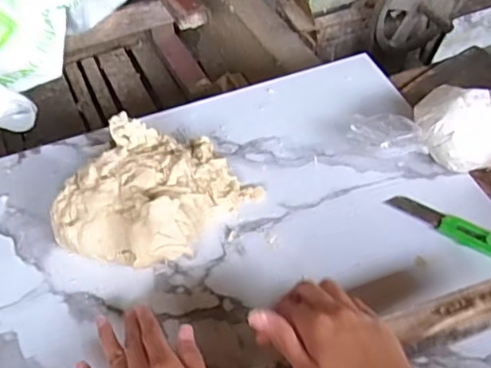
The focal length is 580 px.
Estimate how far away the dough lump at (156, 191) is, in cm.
54.4
